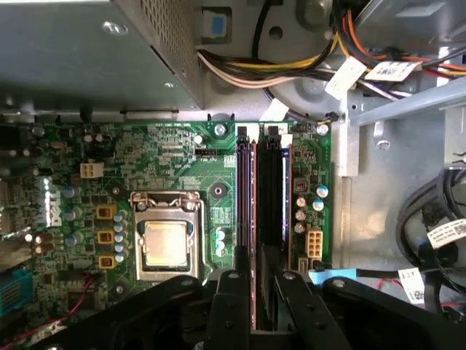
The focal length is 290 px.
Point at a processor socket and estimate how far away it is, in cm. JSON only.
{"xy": [169, 218], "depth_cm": 20.6}
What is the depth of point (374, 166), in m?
0.221
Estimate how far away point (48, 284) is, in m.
0.217
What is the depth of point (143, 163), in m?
0.208
